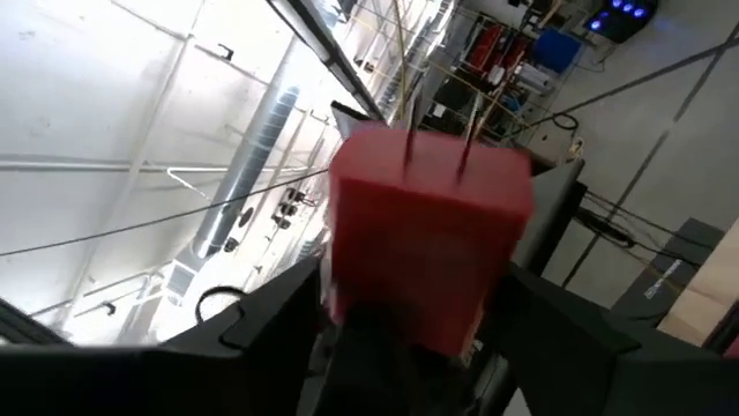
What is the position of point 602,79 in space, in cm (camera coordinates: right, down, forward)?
(257.5, -143.8, 410.3)

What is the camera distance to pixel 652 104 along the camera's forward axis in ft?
9.038

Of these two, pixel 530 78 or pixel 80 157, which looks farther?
pixel 530 78

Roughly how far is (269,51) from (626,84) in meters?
3.341

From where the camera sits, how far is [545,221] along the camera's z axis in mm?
901

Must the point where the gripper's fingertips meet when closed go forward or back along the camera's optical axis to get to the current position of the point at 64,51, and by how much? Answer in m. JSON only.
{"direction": "forward", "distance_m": 1.823}

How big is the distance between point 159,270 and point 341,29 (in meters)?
3.095

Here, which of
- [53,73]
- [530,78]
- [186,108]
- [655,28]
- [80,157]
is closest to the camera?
[53,73]

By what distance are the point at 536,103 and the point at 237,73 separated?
3884 mm

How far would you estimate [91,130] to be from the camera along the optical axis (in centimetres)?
230.3

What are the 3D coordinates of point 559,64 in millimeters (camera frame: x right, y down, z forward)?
(2463, -1879, 4813)

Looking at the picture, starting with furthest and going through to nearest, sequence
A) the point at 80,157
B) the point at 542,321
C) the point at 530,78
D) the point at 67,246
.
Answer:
the point at 530,78
the point at 67,246
the point at 80,157
the point at 542,321

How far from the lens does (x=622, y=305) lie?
1.680 meters

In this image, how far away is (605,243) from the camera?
251.8 centimetres

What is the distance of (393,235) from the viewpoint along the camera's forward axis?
8.7 cm

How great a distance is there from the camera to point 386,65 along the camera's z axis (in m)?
5.010

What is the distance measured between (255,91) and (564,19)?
12.888ft

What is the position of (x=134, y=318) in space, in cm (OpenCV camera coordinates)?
(-231.5, 107.4, 365.9)

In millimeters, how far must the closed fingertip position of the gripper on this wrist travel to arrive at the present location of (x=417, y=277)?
16

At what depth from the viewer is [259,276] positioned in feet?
15.372

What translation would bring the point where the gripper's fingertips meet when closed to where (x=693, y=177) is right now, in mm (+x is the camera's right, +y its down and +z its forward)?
(1715, -188, 1864)

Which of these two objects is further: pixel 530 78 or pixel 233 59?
pixel 530 78

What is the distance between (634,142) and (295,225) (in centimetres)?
376.7

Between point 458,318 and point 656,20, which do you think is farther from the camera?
point 656,20

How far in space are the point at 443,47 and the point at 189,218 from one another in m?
3.840

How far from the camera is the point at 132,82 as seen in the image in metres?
2.394

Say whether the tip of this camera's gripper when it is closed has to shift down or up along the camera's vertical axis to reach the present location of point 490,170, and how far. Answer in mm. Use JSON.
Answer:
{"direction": "up", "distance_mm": 27}
